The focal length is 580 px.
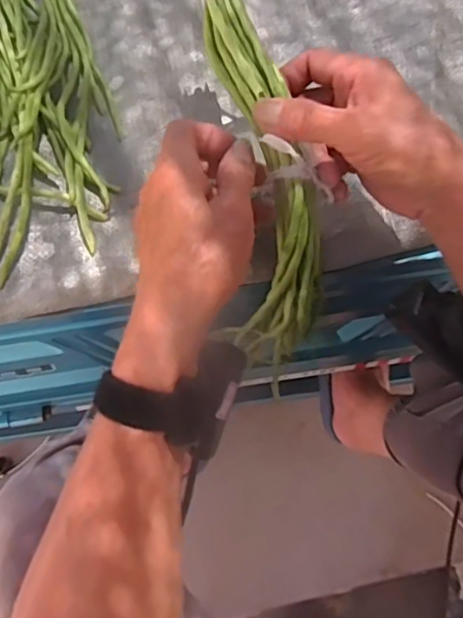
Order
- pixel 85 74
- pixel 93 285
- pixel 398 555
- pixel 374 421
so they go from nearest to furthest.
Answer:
1. pixel 93 285
2. pixel 85 74
3. pixel 374 421
4. pixel 398 555

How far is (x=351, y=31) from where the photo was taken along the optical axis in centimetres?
52.8

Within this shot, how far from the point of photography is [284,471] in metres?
1.180

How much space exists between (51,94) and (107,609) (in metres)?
0.389

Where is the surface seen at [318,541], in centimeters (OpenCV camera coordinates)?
(14.6, 40.2, 115.9)

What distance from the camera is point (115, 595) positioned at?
0.314 m

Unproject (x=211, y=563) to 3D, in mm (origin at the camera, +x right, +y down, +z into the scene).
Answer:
(-48, 458, 1185)

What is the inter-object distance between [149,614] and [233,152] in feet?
0.867

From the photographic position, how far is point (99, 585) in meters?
0.311

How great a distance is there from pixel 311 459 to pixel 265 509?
129mm

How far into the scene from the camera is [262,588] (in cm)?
117.2

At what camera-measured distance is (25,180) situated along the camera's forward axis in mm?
438

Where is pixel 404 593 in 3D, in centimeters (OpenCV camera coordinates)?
(19.9, 32.6, 78.8)

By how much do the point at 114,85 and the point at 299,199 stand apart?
0.774ft

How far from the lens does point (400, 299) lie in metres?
0.399

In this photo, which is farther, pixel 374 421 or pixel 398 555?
pixel 398 555

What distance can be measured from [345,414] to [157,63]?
55.1 centimetres

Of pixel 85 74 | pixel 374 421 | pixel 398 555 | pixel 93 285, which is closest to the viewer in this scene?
pixel 93 285

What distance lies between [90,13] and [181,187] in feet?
1.091

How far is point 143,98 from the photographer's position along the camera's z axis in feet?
1.611

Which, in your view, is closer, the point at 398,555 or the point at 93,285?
the point at 93,285

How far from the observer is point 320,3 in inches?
21.34

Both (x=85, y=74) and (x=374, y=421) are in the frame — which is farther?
(x=374, y=421)
